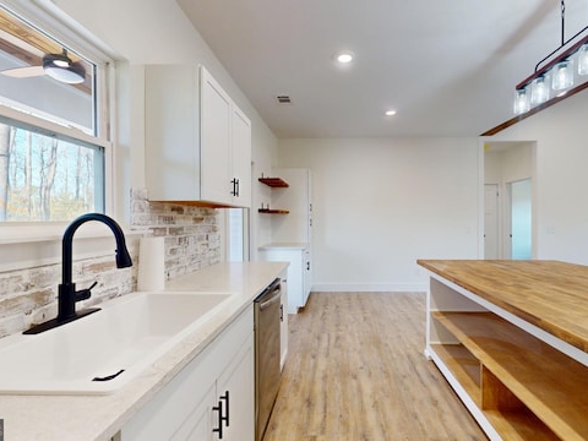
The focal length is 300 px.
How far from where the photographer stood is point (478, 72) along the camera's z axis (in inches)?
110

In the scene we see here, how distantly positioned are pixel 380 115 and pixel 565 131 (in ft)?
11.1

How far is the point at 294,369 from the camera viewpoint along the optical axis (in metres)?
2.53

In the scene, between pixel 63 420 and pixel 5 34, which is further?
pixel 5 34

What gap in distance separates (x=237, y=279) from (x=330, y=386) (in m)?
1.13

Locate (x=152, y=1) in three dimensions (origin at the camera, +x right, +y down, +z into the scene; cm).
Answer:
(-78, -123, 180)

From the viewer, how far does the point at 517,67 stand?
270cm

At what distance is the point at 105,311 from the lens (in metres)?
1.31

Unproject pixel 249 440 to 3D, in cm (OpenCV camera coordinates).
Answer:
(-20, 106, 149)

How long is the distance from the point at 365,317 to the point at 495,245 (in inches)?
188

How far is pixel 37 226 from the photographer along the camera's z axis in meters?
1.19

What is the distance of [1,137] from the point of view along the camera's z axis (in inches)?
43.8

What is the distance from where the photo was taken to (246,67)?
291cm

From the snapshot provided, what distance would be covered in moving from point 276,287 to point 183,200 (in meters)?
0.79

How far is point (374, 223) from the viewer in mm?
5181

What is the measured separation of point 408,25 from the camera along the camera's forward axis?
2166 mm

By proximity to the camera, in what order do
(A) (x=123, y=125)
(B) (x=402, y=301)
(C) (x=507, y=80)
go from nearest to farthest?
(A) (x=123, y=125), (C) (x=507, y=80), (B) (x=402, y=301)

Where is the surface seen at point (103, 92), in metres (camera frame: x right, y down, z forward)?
(-0.92, -0.63, 1.61)

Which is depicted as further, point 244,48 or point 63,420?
point 244,48

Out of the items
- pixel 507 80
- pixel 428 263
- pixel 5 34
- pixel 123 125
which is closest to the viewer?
pixel 5 34

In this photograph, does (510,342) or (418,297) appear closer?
(510,342)

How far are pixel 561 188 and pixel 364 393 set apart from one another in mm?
5002

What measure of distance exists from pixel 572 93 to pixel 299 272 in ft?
17.0
